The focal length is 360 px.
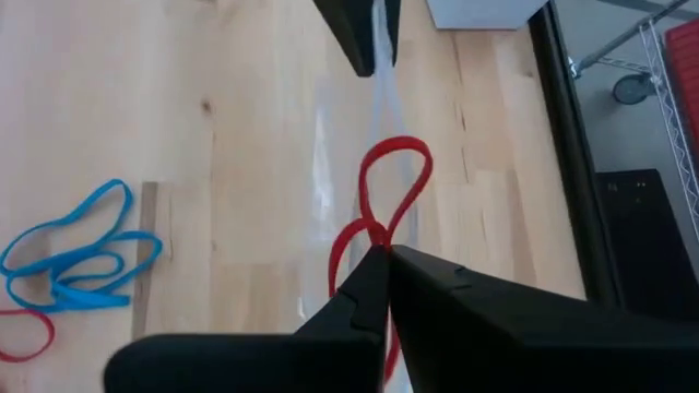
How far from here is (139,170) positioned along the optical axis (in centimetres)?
23.5

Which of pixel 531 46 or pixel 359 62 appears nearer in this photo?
pixel 359 62

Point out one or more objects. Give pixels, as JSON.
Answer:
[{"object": "red band", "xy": [384, 219]}]

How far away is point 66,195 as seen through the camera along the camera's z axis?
8.63 inches

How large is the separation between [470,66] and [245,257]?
271 mm

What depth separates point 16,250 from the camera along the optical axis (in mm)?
205

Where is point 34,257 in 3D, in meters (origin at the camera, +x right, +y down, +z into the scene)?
(-0.187, 0.034, 0.207)

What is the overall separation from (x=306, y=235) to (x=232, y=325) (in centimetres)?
7.7

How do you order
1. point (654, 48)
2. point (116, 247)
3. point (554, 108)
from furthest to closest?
point (654, 48)
point (554, 108)
point (116, 247)

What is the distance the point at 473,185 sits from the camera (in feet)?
1.009

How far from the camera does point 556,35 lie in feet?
1.191

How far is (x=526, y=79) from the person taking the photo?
0.358 meters

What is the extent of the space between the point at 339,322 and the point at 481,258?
0.257m

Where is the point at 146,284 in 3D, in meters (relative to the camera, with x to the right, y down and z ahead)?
(-0.128, 0.054, 0.220)

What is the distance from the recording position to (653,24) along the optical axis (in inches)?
40.60

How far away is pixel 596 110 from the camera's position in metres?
1.434

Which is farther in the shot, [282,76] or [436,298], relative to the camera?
[282,76]

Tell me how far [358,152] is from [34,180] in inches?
8.44
